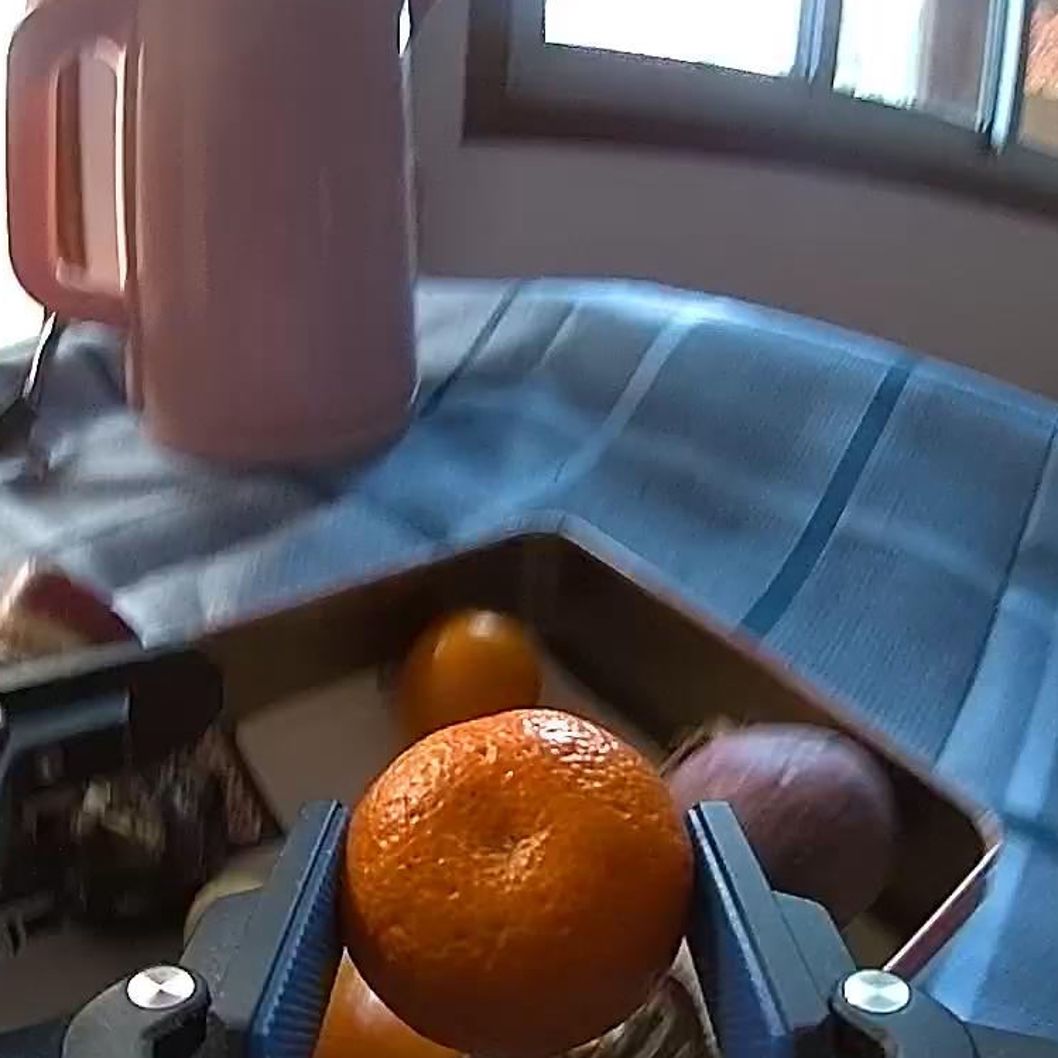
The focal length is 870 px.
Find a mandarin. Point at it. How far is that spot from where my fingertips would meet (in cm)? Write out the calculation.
Where the fingertips would meet: at (517, 836), depth ≈ 12.9 cm
Mandarin: at (519, 876), depth ≈ 9.4 cm
Forward = object depth − fingertip depth = 9.4 − 12.9 = -3.5 cm
Right of the fingertips ≈ 0.0 cm
Down from the fingertips ≈ -0.5 cm
Straight-line distance = √(forward² + right² + down²) = √((-3.5)² + 0.0² + (-0.5)²) = 3.5 cm
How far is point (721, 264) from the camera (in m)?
1.229
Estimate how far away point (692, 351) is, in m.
0.376
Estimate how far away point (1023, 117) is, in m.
1.413
